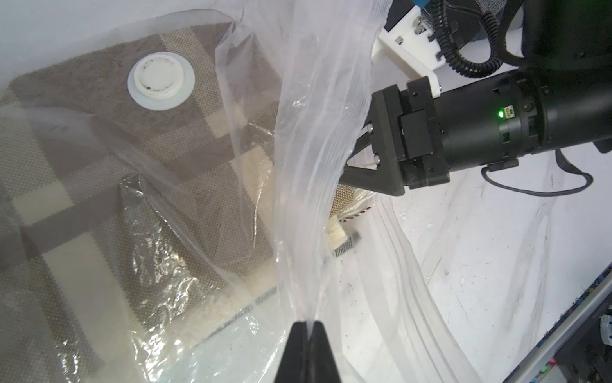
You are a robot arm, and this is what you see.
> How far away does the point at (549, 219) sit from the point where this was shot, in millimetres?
377 millimetres.
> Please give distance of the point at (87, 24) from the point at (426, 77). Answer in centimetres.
39.4 centimetres.
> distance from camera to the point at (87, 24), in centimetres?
32.0 centimetres.
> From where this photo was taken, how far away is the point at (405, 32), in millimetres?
203 millimetres.
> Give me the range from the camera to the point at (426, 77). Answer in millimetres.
174 millimetres.
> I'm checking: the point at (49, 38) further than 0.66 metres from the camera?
No.
